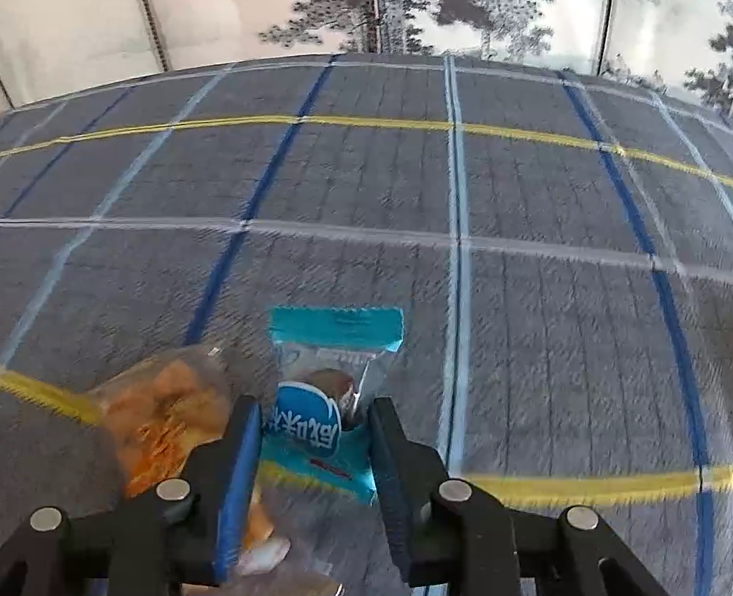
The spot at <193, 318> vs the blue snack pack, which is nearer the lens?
blue snack pack

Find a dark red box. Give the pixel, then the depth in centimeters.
not in frame

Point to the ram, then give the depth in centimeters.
not found

